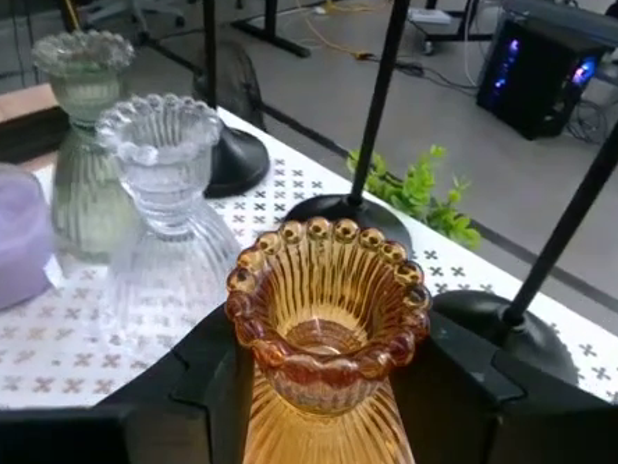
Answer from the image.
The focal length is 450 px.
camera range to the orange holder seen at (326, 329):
10.4 cm
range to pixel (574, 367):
19.0 cm
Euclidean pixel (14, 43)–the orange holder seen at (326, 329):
371.3 cm
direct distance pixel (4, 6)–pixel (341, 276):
413.3 cm
